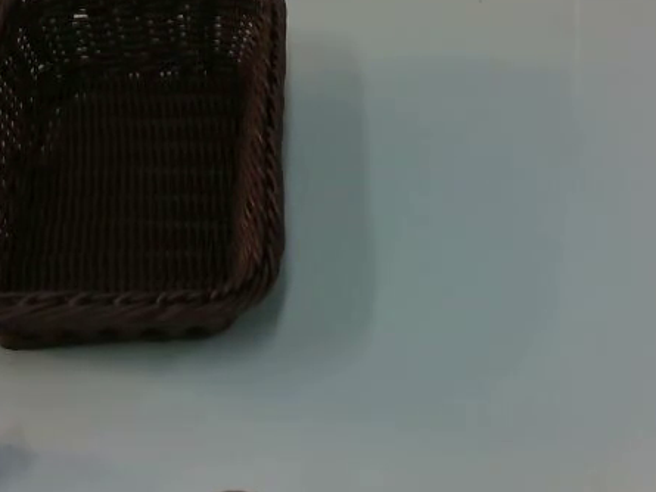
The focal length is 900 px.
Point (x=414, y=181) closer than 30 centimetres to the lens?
No
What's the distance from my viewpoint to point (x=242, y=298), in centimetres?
43.0 centimetres or so.
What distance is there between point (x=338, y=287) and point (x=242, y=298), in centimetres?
roughly 9.5 centimetres
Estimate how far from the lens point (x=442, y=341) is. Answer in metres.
Point (x=442, y=341) sits about 0.485 metres away.
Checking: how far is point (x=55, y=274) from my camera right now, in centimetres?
Roughly 51.0 centimetres from the viewpoint.
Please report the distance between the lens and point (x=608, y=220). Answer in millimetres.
It's 549 millimetres away.
